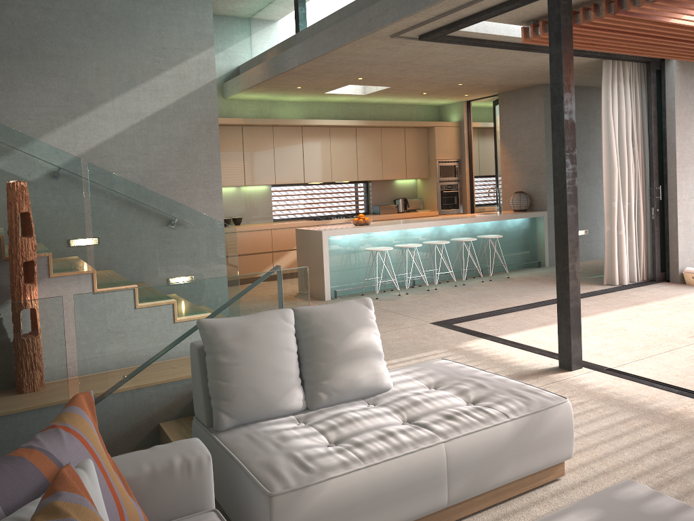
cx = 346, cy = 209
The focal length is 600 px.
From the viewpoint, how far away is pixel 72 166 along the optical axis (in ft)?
16.3

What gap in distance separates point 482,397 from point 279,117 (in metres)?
7.88

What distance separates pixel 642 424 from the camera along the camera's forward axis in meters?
3.50

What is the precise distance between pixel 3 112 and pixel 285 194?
5.18 m

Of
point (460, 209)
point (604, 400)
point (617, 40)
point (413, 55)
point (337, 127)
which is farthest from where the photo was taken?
point (460, 209)

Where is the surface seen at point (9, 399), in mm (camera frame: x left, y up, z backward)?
(1636, -920, -2906)

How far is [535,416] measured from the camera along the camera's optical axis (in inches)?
109

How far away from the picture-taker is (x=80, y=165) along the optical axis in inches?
197

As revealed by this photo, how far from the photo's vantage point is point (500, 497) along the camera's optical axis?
270cm

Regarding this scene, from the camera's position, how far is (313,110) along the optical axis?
415 inches

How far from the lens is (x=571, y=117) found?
4.45 metres

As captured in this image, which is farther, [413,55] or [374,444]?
[413,55]

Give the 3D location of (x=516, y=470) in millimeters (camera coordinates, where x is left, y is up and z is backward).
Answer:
(-762, -1167, -2689)

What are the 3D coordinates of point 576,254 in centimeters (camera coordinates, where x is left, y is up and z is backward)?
(-172, -33, -450)

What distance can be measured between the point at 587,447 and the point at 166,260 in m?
3.70

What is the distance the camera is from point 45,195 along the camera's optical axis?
16.0ft

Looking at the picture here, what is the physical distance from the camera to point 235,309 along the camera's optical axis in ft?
11.4

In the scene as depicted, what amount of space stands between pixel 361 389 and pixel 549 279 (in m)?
6.22

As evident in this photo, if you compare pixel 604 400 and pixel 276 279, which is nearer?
pixel 276 279

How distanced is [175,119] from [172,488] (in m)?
5.27

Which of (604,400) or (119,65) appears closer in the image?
(604,400)

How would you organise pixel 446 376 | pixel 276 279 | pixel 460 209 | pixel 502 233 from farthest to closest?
pixel 460 209 > pixel 502 233 > pixel 276 279 > pixel 446 376

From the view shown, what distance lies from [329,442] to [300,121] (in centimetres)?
759
